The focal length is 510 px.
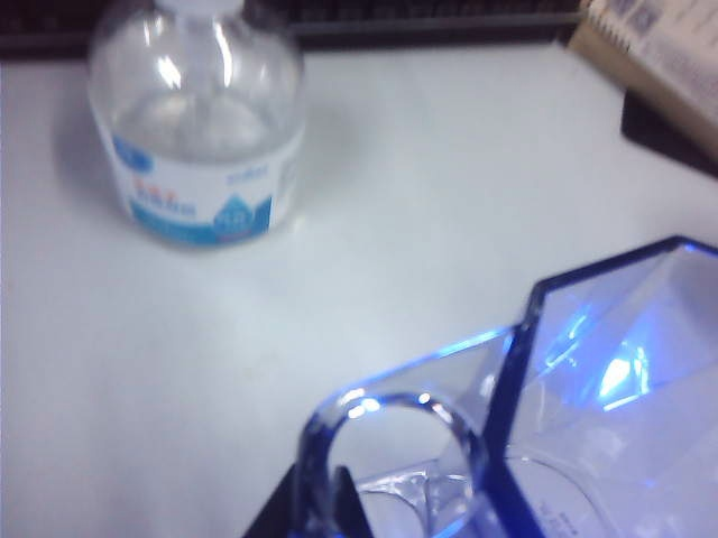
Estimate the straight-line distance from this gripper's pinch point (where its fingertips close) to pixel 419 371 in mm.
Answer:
132

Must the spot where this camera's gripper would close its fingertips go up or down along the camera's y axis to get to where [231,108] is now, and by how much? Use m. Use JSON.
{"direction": "up", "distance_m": 0.098}

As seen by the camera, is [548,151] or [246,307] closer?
[246,307]

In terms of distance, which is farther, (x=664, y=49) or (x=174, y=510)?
(x=664, y=49)

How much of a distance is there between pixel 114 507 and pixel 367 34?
30.4cm

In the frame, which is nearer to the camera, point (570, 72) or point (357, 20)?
point (357, 20)

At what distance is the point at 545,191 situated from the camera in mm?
318

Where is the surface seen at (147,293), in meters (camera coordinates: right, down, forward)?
(-0.099, 0.010, 0.229)

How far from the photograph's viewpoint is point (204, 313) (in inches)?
9.05

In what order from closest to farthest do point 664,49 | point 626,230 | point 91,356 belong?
point 91,356
point 626,230
point 664,49

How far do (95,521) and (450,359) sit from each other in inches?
6.00

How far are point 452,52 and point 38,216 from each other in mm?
286

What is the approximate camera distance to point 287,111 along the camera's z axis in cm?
20.4

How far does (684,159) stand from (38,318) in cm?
40.4

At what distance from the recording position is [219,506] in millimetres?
193

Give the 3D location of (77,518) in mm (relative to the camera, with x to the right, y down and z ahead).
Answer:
(-103, 88, 181)

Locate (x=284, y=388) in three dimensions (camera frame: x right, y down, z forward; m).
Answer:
(-0.036, 0.051, 0.220)

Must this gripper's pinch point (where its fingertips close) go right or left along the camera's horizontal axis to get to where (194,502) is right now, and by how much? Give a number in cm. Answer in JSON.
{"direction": "left", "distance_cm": 5.6}

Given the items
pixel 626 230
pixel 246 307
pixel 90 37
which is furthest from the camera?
pixel 626 230

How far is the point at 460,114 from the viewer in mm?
338

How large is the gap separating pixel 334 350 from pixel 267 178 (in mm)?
83

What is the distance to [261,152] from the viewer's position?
0.203 m

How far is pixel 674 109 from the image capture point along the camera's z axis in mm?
368

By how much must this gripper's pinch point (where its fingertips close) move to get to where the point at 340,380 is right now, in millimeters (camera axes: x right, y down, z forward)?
(-3, 11, 133)

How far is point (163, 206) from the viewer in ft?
0.706

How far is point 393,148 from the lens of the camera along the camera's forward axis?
30.9 centimetres

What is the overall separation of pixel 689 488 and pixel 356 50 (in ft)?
1.023
